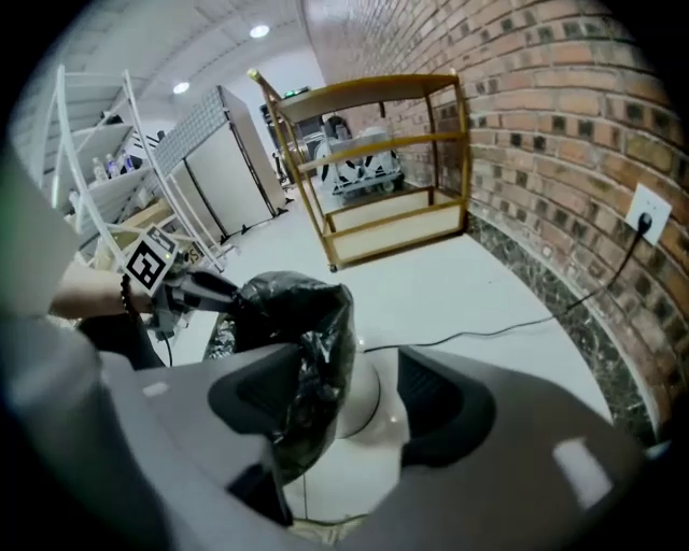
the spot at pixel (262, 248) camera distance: 1.31m
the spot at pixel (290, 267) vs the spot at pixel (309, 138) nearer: The spot at pixel (290, 267)
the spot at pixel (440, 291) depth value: 0.51m
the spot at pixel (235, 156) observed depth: 1.46m
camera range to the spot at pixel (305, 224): 1.42m
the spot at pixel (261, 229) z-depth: 1.80m
